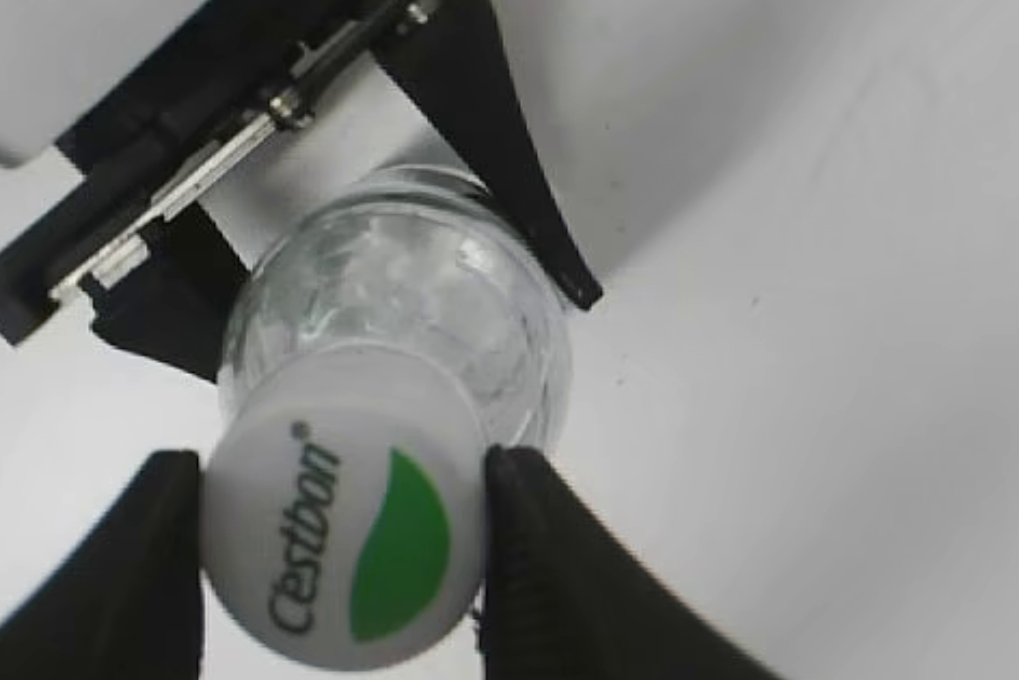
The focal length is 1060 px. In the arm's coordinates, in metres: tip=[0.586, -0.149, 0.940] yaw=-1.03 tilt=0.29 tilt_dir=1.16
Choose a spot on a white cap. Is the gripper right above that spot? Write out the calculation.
White cap: at (342, 536)
Going straight down, the gripper lands at: (347, 536)
Error right in the picture: about 0.002 m
Error up in the picture: about 0.008 m
Picture right, in the arm's axes = (cos(yaw), sin(yaw)) = (cos(-1.03), sin(-1.03)) = (0.515, -0.857)
Picture up, in the arm's axes = (-sin(yaw), cos(yaw)) = (0.857, 0.515)
Move = error right * picture right + error up * picture up = 0.002 * (0.515, -0.857) + 0.008 * (0.857, 0.515) = (0.008, 0.002) m
Target = tip + move = (0.586, -0.149) + (0.008, 0.002) = (0.594, -0.147) m
Length of the move = sqrt(0.008^2 + 0.002^2) = 0.008 m
Lined up (within 0.02 m)? 0.008 < 0.02, so yes
